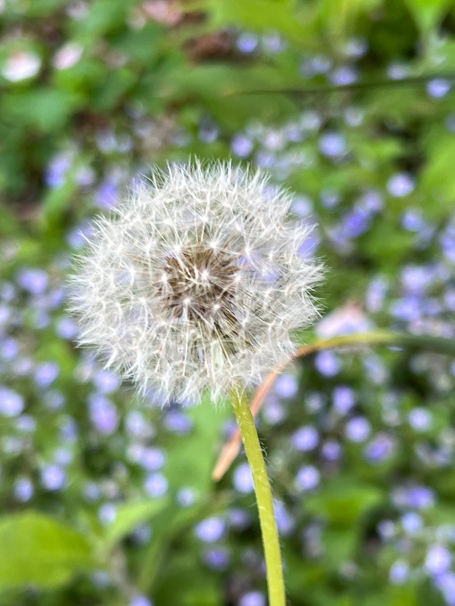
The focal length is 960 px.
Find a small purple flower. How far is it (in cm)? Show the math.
Position in the image: (414, 497)
Opposite edges: (392, 496), (435, 497)
Span in pixels = √((435 − 392)² + (497 − 496)²) = 43 px
Real span ≈ 1.2 cm
Distance = focal length × real span ÷ span in pixels = 960 × 1.2 ÷ 43 = 26.8 cm
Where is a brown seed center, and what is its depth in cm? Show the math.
Position in the image: (201, 285)
Opposite edges: (177, 255), (231, 323)
Span in pixels = √((231 − 177)² + (323 − 255)²) = 87 px
Real span ≈ 1.4 cm
Distance = focal length × real span ÷ span in pixels = 960 × 1.4 ÷ 87 = 15.4 cm
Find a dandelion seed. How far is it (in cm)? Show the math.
Position in the image: (196, 282)
Opposite edges: (81, 343), (298, 222)
Span in pixels = √((298 − 81)² + (343 − 222)²) = 248 px
Real span ≈ 4.2 cm
Distance = focal length × real span ÷ span in pixels = 960 × 4.2 ÷ 248 = 16.3 cm
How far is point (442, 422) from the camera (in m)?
0.279
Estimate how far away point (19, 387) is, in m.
0.321
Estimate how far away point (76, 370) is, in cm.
31.4
